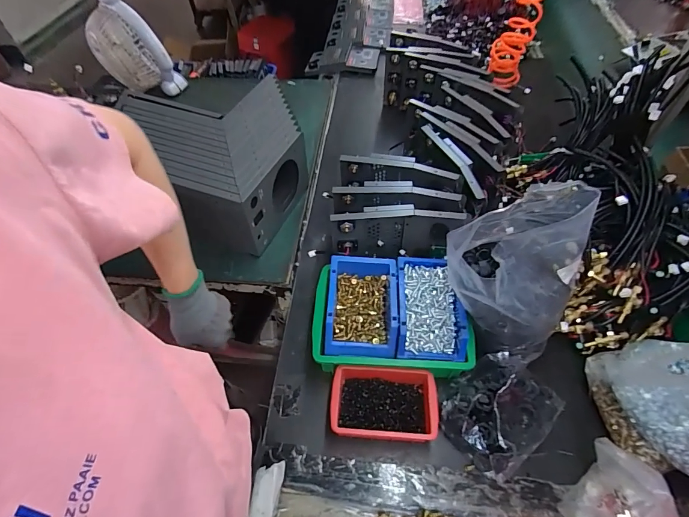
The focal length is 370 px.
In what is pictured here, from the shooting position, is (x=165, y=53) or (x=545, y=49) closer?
(x=165, y=53)

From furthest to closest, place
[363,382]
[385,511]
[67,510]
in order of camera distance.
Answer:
1. [363,382]
2. [385,511]
3. [67,510]

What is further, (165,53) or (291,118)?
(165,53)

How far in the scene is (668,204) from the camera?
0.633m

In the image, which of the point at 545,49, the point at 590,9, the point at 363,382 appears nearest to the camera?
the point at 363,382

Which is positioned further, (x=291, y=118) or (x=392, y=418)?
(x=291, y=118)

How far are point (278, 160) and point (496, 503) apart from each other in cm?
65.7

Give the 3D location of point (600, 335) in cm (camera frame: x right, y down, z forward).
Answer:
(42.5, 12.7, 60.6)

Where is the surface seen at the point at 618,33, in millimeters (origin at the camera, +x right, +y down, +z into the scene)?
(992, -814, 1320)

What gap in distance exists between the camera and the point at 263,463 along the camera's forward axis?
53.5 centimetres

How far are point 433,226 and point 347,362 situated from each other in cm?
27.8

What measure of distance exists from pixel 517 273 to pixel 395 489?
1.163 feet

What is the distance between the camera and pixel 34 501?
0.174m

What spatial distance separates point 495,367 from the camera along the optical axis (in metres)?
0.563

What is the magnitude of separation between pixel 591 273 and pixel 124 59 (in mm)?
1308

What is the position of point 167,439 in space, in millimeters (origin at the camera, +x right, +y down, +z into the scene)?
(-124, 126, 255)

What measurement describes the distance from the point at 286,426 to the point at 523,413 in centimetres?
35.7

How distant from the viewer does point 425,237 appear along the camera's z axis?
0.665 meters

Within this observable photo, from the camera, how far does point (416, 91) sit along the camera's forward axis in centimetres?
98.2

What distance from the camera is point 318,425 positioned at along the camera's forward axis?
0.564 meters

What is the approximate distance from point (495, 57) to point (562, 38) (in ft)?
1.323

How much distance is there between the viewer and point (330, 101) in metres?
1.121

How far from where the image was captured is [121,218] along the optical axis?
0.283 metres
